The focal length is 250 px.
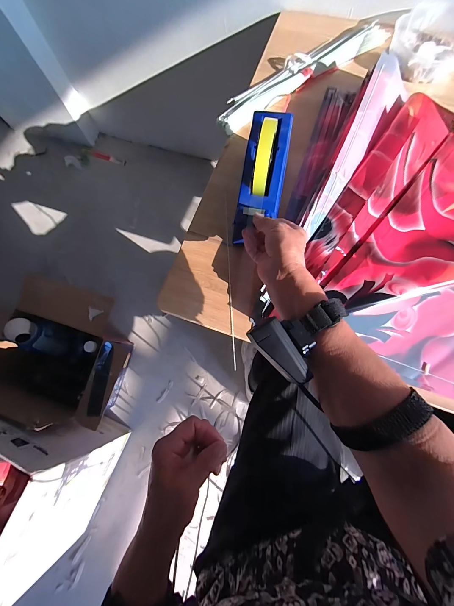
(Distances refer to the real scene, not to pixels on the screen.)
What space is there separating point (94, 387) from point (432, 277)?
2.563 ft

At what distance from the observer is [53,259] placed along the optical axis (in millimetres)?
1024

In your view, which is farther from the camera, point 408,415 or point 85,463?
point 85,463

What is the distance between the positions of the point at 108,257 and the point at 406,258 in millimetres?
992

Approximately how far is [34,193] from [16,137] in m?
0.318

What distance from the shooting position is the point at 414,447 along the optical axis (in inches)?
7.49

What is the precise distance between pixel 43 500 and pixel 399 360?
0.726 m

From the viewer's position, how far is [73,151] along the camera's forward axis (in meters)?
1.165

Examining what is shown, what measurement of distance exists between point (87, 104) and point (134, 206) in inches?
17.51

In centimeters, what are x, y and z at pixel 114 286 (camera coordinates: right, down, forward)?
(-43.5, -6.3, 97.3)

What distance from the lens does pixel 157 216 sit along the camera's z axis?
3.520 feet

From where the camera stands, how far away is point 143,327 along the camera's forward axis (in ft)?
3.128

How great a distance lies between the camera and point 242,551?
1.036ft

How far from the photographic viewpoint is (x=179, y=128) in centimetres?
107.7

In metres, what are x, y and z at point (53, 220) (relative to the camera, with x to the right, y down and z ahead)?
(-0.752, -0.356, 1.091)

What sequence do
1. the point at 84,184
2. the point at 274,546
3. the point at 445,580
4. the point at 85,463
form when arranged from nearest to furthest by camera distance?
the point at 445,580 → the point at 274,546 → the point at 85,463 → the point at 84,184

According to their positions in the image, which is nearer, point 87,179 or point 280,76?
point 280,76

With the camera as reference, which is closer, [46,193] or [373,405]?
[373,405]

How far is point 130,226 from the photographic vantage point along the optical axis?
1.063m

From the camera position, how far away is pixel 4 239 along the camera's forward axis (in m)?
1.054

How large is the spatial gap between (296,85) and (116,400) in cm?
102.1

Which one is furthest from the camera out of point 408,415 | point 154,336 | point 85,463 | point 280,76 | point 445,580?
point 154,336

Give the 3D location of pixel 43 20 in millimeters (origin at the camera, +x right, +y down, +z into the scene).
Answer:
(-599, -920, 823)
